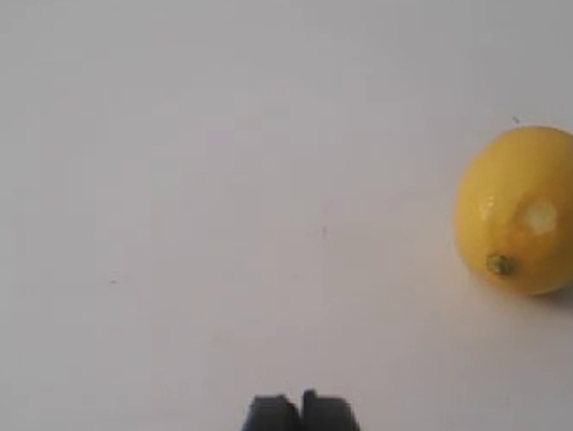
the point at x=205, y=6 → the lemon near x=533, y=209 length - 27.7 cm
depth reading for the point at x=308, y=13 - 49.2 cm
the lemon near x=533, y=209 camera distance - 28.5 cm
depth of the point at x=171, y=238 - 34.5 cm
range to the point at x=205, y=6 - 49.9 cm
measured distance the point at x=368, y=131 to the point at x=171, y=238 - 11.4 cm
